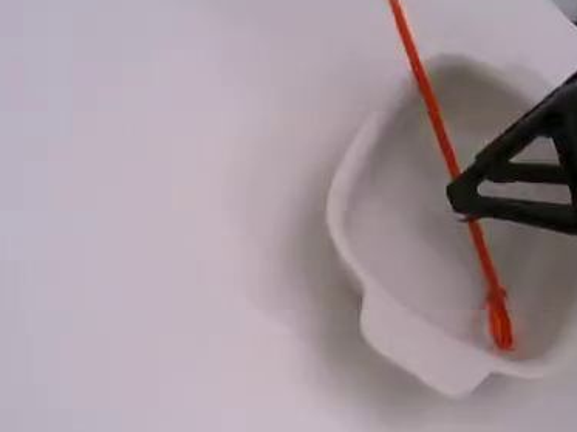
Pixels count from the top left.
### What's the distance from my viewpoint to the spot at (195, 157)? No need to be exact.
32 centimetres

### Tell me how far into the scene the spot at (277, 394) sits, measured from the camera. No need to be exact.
26 centimetres

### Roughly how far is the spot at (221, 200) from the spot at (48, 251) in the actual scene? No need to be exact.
8 centimetres

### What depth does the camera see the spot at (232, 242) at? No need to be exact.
30 centimetres

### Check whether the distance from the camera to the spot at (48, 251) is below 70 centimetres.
Yes

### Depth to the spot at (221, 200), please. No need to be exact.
31 centimetres

